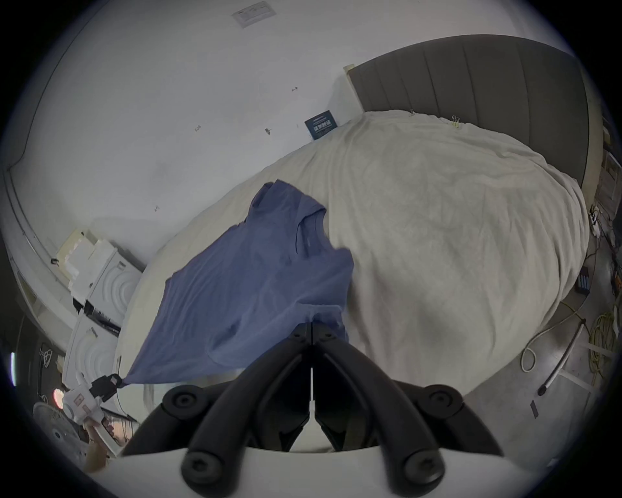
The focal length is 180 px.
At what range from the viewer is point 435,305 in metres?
0.183

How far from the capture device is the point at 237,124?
2.888 feet

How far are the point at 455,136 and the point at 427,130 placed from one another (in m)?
0.097

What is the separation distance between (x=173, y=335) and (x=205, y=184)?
1017mm

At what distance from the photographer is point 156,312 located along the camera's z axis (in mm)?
512

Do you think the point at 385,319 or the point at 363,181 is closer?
the point at 385,319

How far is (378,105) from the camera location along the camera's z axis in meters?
0.688

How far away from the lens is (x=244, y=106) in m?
0.821

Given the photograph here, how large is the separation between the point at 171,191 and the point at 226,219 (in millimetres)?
761

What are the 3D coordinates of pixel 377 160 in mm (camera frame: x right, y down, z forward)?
(174, -231, 424)

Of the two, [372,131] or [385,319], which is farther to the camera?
[372,131]

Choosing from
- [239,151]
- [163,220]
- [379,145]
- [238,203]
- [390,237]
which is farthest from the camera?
[163,220]

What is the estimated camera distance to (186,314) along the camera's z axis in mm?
390

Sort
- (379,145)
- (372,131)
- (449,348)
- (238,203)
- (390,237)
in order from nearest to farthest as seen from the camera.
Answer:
(449,348), (390,237), (379,145), (372,131), (238,203)

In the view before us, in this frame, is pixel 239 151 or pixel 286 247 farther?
pixel 239 151

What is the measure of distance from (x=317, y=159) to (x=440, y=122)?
1.451 ft

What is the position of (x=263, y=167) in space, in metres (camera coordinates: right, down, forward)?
(-0.301, -0.528, 1.086)

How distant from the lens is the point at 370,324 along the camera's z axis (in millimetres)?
208

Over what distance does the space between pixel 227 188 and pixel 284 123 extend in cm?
56.4

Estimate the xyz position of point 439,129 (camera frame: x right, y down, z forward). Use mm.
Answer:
(363, -338, 365)

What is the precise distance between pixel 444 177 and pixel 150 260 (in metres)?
2.044

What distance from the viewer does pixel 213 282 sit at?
42.0cm

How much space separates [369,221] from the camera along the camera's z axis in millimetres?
318
